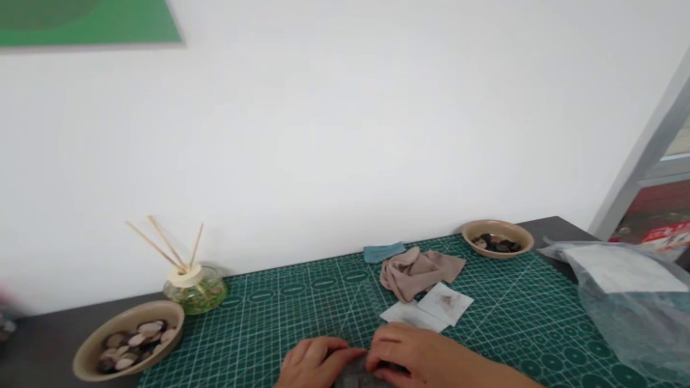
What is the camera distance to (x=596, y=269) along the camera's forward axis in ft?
1.31

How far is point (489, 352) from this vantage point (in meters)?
0.35

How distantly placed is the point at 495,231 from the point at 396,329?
0.31 metres

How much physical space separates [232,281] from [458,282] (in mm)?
363

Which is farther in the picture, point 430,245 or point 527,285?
point 430,245

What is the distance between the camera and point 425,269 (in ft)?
1.50

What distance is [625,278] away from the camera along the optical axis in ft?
1.24

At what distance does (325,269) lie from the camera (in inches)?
20.22

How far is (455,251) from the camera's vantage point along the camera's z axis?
0.52 m

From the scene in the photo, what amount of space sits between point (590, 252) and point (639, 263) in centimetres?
6.2

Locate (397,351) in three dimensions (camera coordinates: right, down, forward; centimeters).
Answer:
(5.3, 21.0, 30.1)

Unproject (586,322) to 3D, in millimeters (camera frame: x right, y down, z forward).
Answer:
(314, 223, 366)

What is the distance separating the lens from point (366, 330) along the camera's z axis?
1.303 ft

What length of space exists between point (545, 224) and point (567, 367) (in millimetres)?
340

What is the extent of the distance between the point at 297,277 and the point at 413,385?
0.27m

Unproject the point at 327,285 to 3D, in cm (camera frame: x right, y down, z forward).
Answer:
(-2.6, 19.1, 48.0)

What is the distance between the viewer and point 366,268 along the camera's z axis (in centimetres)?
50.6

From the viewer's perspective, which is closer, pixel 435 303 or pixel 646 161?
pixel 435 303

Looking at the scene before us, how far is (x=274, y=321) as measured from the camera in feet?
1.40

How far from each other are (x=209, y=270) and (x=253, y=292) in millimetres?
80
